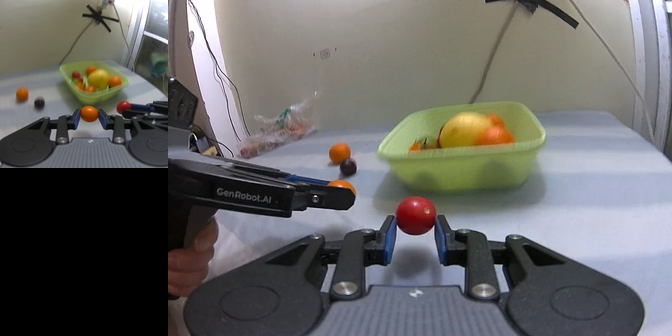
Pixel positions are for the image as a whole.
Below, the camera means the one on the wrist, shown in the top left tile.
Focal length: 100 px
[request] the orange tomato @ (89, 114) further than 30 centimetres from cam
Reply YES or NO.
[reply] NO.
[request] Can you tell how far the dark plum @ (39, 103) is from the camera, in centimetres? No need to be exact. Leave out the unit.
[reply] 21
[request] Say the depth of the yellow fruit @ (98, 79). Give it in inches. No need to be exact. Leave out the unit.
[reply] 10
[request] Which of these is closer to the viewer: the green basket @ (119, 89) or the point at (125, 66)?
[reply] green basket @ (119, 89)
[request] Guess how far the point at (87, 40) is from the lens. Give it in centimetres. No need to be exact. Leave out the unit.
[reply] 46
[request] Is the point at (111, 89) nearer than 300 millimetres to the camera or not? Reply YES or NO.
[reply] YES.
